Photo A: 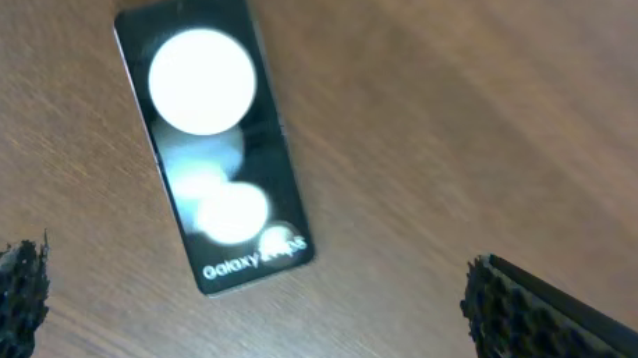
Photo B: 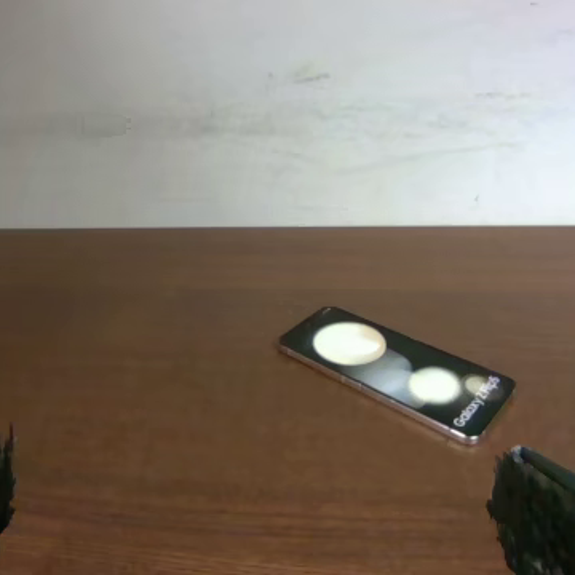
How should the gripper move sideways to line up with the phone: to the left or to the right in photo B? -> right
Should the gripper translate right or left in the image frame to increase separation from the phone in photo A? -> right
